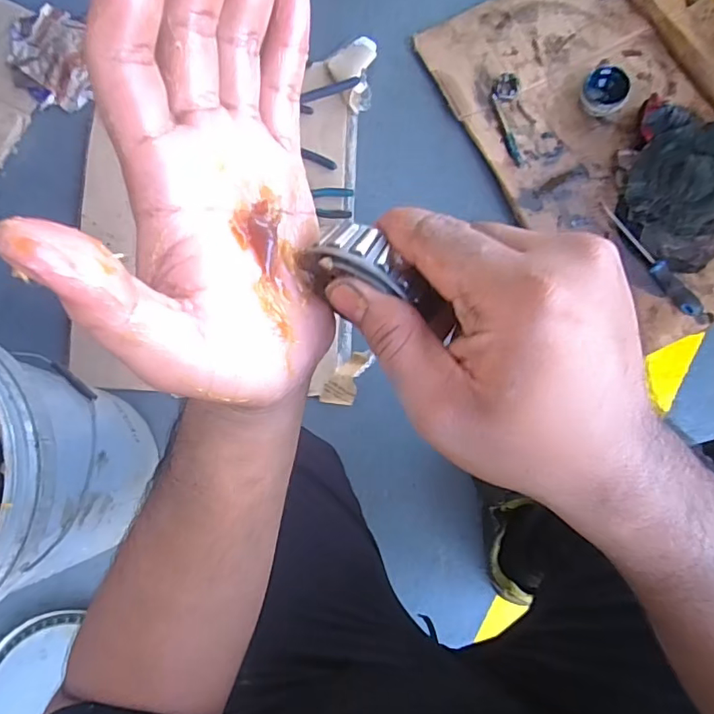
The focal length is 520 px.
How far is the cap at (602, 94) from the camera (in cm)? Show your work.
Edges: (605, 64), (605, 117)
True span ≈ 8.6 cm
Span in pixels = 117 - 64 = 53 px
Depth = focal length × true span / span in pixels = 520 × 8.6 / 53 = 84.4 cm
